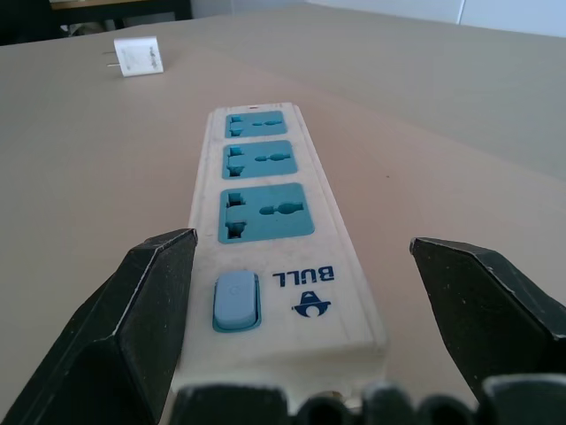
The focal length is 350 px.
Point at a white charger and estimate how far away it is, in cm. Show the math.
Pixel: (137, 57)
Edges: (133, 38), (136, 74)
Size in the image = sqrt((136 - 133)^2 + (74 - 38)^2) = 36 px
Physical size: about 3.9 cm
Depth = focal length * physical size / size in the image = 350 * 3.9 / 36 = 37.9 cm
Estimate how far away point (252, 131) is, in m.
0.183
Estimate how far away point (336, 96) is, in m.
0.345
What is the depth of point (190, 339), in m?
0.087
